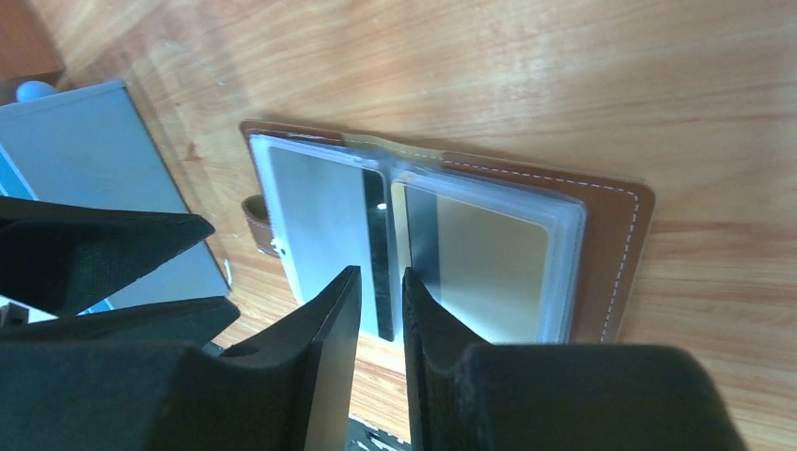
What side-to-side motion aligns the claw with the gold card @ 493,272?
Probably 1.4 inches to the right.
